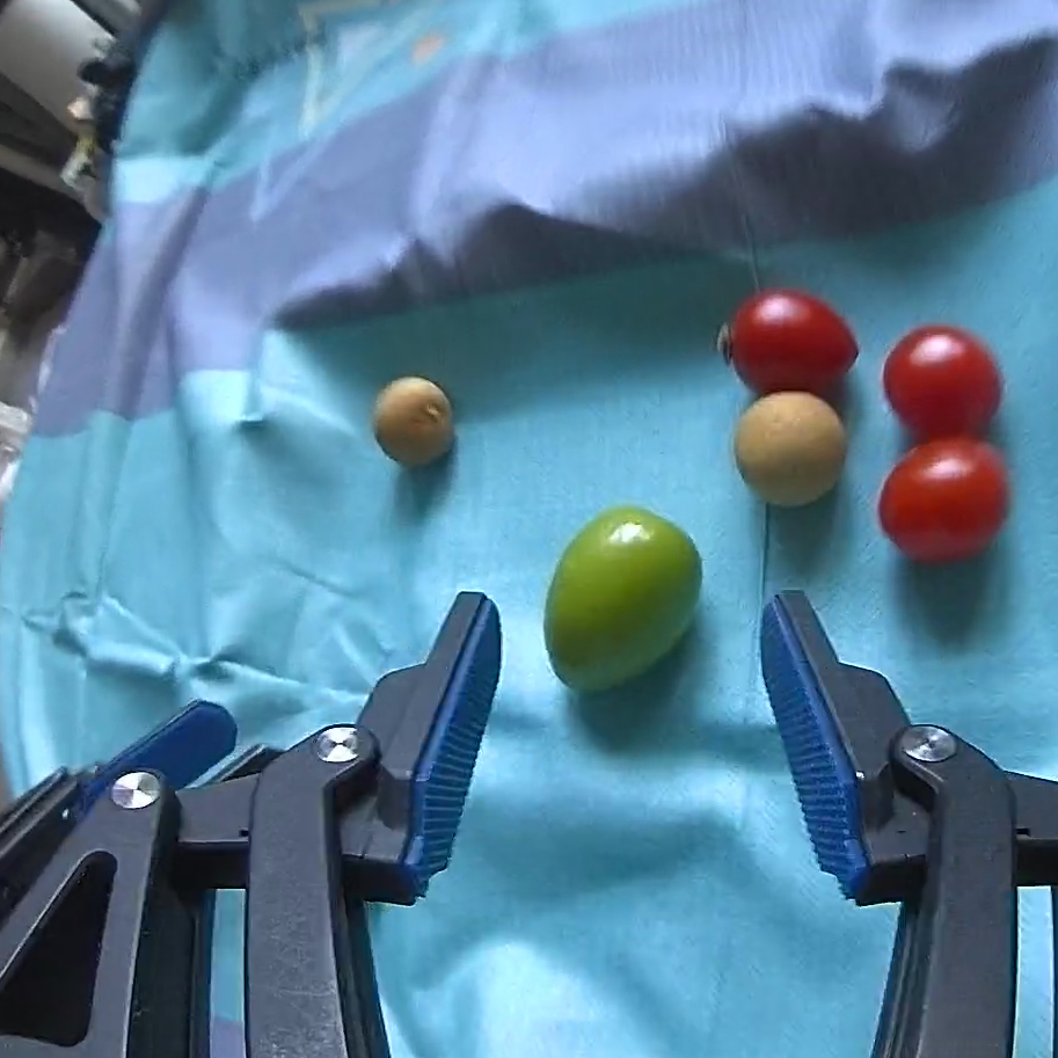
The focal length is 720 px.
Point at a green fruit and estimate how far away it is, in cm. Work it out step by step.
Position in the image: (622, 599)
Endpoints: (560, 557), (676, 648)
Size in the image = sqrt((676 - 560)^2 + (648 - 557)^2) = 147 px
True size ≈ 3.3 cm
Depth = focal length * true size / size in the image = 720 * 3.3 / 147 = 16.2 cm
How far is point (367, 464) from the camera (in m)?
0.233
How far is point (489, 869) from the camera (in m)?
0.158
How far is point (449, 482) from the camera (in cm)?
22.0
